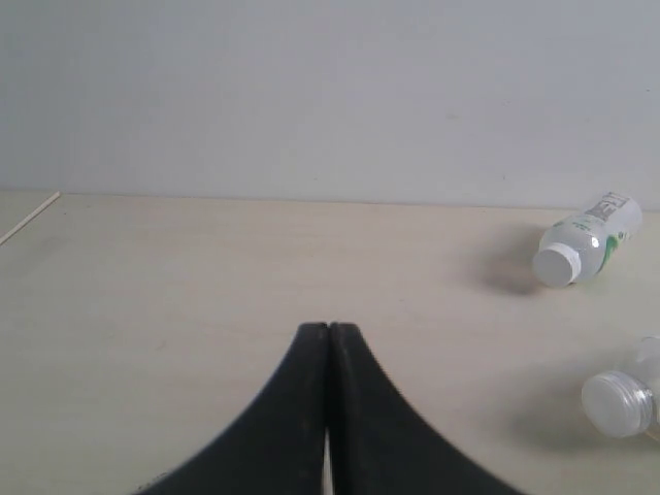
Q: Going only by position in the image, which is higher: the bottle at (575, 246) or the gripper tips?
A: The bottle at (575, 246)
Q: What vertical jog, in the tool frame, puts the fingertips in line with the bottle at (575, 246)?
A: Down by 12 cm
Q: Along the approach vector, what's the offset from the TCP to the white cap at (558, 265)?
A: 34 cm
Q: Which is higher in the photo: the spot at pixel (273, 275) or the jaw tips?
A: The spot at pixel (273, 275)
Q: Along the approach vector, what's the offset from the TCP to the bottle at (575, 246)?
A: 36 cm
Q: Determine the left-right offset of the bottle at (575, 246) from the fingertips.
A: Right by 24 cm
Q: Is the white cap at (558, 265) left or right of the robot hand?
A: Right
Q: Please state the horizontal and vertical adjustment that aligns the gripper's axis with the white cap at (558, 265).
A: Right by 22 cm, down by 14 cm
